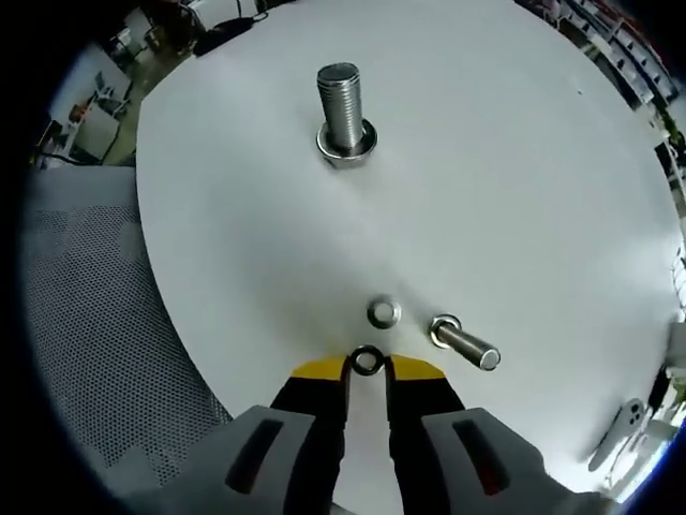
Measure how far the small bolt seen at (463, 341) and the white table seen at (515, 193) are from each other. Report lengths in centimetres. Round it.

The 3D distance between the small bolt seen at (463, 341) and the white table seen at (515, 193) comes to 12 centimetres.

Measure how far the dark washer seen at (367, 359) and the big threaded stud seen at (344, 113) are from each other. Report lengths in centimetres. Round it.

The 3D distance between the dark washer seen at (367, 359) and the big threaded stud seen at (344, 113) comes to 13 centimetres.

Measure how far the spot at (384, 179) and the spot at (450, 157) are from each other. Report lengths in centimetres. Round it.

The 3D distance between the spot at (384, 179) and the spot at (450, 157) comes to 5 centimetres.

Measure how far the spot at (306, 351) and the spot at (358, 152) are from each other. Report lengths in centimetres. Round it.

The 3D distance between the spot at (306, 351) and the spot at (358, 152) comes to 12 centimetres.

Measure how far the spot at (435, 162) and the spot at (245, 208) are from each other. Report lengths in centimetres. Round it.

The 3D distance between the spot at (435, 162) and the spot at (245, 208) comes to 13 centimetres.

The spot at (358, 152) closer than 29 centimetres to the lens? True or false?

True

